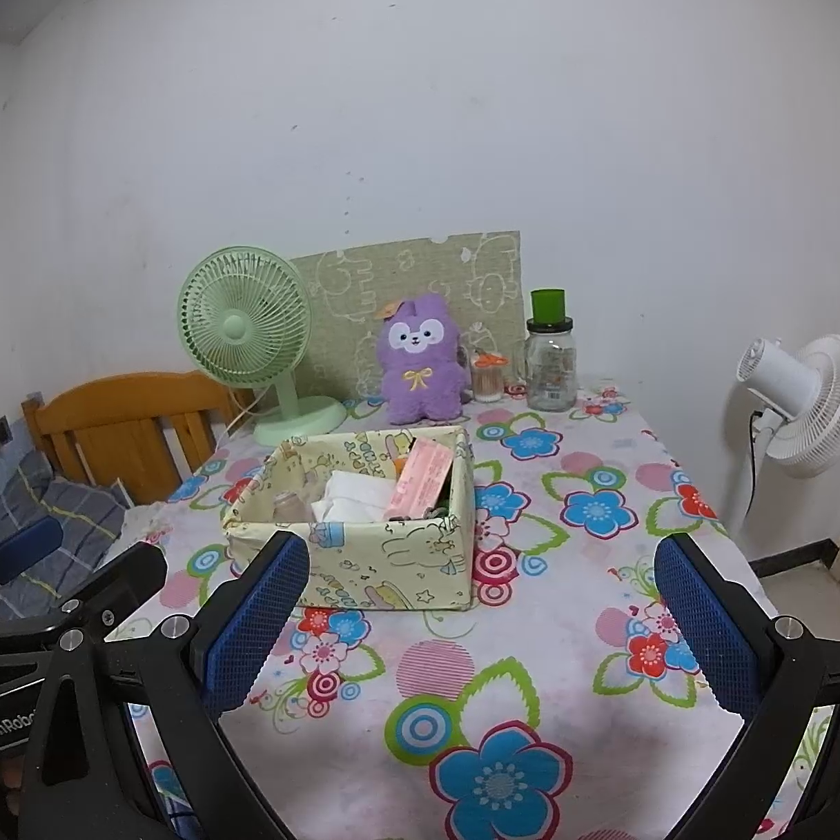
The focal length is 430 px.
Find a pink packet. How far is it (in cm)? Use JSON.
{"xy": [428, 464], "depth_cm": 38.8}
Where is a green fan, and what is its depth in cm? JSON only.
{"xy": [243, 311], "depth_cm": 51.1}
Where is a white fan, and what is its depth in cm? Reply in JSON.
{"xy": [819, 393], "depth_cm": 58.5}
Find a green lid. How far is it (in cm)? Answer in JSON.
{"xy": [547, 302], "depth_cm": 61.0}
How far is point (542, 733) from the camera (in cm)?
21.6
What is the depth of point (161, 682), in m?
0.048
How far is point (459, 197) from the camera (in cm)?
66.5
